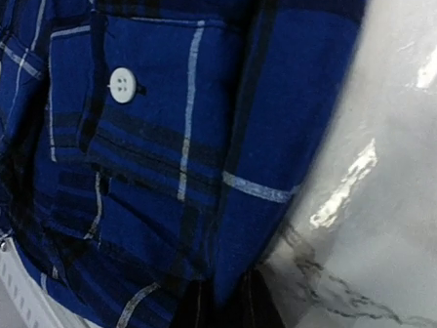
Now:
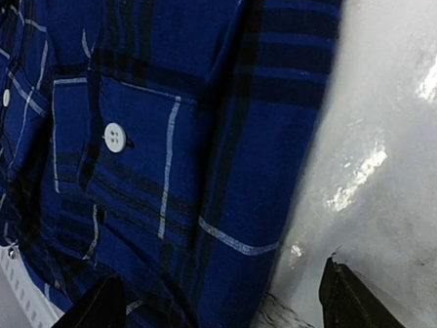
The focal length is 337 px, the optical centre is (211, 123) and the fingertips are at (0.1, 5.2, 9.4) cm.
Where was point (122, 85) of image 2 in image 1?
[132, 20]
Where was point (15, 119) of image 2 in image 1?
[6, 89]
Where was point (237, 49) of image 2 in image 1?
out of view
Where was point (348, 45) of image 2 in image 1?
out of view
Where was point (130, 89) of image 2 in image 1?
[142, 23]
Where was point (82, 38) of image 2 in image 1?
out of view
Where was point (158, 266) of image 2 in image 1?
[178, 239]
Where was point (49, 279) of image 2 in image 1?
[46, 268]
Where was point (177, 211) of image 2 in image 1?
[202, 161]
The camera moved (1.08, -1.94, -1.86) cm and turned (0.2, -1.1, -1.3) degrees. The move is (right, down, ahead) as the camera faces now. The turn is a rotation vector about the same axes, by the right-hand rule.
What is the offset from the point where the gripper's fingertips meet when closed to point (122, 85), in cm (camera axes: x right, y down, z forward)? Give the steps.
In image 1: (132, 20)
Lens distortion: small
With the camera's turn undone = (132, 20) rotated by (-0.2, 1.1, 1.3) degrees = (141, 20)
Shift in y = 20 - 85 = -65 px
Pixels from centre = 20 - 123 = -103 px
Depth = (focal length × move down - pixels from centre × move ahead) / shift = (337 × (-1.94) - (-103) × (-1.86)) / (-65) = (-653.78 - 191.58) / (-65) = -845.36 / (-65) = 13.0 cm
Right of the camera = (x - centre x) × depth / focal length = (122 - 211) × 13.0 / 337 = -3.4 cm
Down from the camera = (y - centre y) × depth / focal length = (85 - 123) × 13.0 / 337 = -1.5 cm
From the fingertips = (right, down, depth) - fingertips = (-3.4, -1.5, 13.0) - (0.1, 5.2, 9.4) = (-3.5, -6.7, 3.6) cm
Between the fingers? no
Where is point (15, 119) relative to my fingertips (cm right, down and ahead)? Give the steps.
In image 1: (6, 89)
Lens distortion: too large to triangulate
Depth ≈ 18.8 cm
Right of the camera ≈ -12.4 cm
Down from the camera ≈ -0.3 cm
From the fingertips = (right, down, depth) - fingertips = (-12.4, -0.3, 18.8) - (0.1, 5.2, 9.4) = (-12.5, -5.5, 9.4) cm
Between the fingers? no
